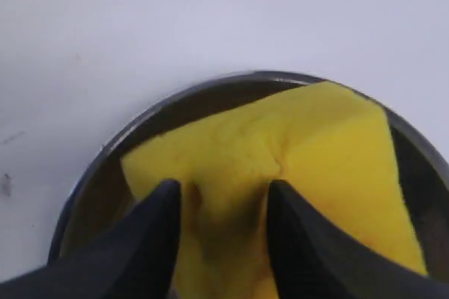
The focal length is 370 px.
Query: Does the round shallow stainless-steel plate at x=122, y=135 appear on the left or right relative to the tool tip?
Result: Pretty sure it's left.
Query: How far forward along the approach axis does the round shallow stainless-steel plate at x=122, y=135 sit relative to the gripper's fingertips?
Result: About 14 centimeters.
